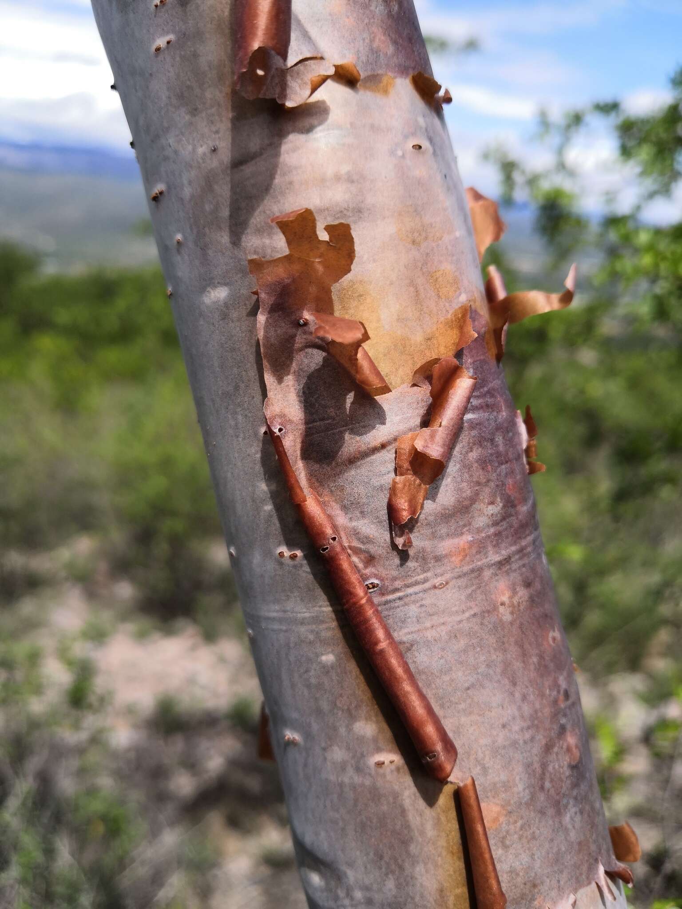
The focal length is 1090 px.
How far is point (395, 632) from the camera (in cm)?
42.4
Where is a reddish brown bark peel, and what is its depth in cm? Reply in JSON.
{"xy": [372, 628], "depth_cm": 41.8}
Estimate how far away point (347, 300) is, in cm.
42.8
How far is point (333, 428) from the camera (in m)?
0.42
